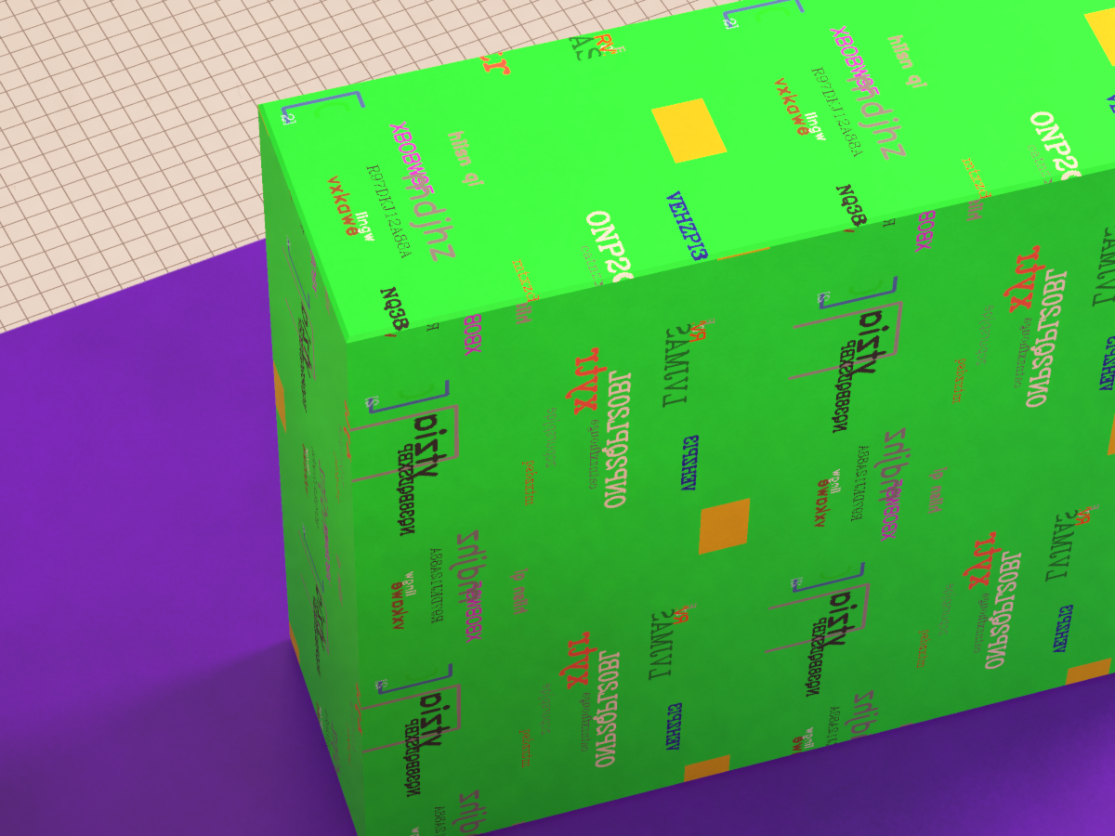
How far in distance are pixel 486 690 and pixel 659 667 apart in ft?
0.121

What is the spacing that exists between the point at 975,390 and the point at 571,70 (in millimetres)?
101

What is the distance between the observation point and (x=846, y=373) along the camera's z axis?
30.83 inches

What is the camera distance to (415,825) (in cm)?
85.3

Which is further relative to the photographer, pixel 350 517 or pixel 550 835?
pixel 550 835

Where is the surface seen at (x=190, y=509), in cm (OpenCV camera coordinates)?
(-8.1, 2.0, 91.8)

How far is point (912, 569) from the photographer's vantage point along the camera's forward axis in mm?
839

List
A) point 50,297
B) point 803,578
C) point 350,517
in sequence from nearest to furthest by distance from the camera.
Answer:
1. point 350,517
2. point 803,578
3. point 50,297

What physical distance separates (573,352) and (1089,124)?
0.345 feet

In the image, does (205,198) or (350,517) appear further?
(205,198)

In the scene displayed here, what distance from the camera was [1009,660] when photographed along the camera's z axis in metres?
0.876

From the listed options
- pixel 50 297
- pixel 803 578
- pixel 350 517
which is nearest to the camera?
pixel 350 517

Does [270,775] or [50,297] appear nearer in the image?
[270,775]

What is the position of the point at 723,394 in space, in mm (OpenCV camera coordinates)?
(31, -4, 776)

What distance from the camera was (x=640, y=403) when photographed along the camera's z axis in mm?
771

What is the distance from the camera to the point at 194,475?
92.4 centimetres

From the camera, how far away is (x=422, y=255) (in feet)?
2.441

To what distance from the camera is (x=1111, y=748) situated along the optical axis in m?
0.880

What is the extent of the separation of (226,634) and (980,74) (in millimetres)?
223

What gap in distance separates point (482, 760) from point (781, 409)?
0.108 meters

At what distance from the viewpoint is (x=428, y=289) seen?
73.9 cm

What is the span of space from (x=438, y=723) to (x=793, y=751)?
8.8cm

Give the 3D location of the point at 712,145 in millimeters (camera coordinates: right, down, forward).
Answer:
(28, -50, 762)
